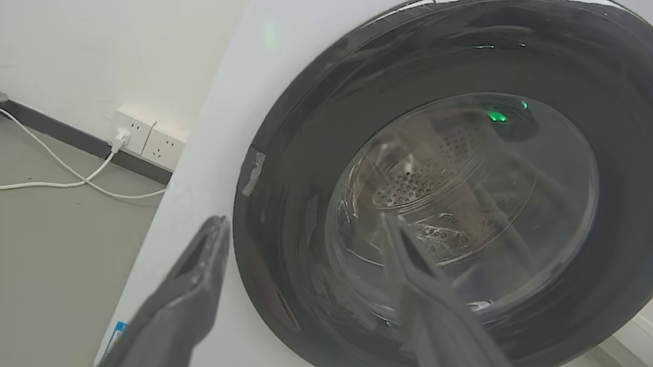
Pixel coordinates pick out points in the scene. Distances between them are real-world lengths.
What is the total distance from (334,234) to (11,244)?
0.65 meters

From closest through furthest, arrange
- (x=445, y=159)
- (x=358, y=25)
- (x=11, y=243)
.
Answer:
(x=358, y=25) → (x=445, y=159) → (x=11, y=243)

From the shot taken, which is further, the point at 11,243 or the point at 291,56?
the point at 11,243

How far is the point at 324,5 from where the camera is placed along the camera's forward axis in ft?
1.07

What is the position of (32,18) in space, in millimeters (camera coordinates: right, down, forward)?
(-682, -386, 852)

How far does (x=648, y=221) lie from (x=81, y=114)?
1.17 metres

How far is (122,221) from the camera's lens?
2.870 ft

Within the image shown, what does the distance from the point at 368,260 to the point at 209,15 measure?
695 millimetres

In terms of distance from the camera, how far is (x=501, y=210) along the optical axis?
1.611ft

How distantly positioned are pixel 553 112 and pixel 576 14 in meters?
0.09

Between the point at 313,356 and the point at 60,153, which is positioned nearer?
the point at 313,356

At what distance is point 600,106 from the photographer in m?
0.36

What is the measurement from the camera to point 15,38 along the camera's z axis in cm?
87.0

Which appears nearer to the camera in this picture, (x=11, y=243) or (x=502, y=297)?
(x=502, y=297)

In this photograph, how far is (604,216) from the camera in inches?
16.73

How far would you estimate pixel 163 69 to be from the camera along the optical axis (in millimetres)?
930

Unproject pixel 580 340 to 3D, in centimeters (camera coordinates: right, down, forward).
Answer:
(32.5, 20.1, 47.8)

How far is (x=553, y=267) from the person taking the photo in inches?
18.58

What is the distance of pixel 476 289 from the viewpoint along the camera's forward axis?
0.52 meters

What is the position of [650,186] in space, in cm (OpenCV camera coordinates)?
(33.3, 0.3, 39.2)

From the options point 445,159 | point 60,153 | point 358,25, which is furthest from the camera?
point 60,153

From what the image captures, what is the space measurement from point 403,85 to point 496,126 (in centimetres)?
13.6

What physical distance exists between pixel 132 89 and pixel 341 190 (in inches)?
30.59
